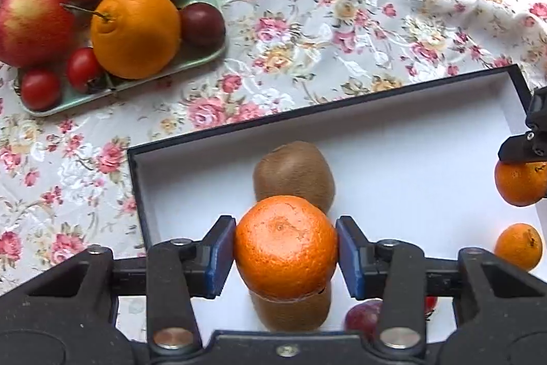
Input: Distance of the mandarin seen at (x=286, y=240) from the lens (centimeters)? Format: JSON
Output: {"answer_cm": 12.6}
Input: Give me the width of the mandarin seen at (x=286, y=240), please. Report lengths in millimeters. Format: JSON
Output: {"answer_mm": 36}
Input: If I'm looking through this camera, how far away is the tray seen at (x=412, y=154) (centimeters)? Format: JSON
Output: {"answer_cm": 29.6}
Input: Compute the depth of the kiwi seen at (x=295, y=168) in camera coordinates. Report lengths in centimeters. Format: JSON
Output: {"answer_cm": 23.5}
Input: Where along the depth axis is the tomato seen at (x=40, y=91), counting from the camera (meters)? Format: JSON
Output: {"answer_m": 0.248}
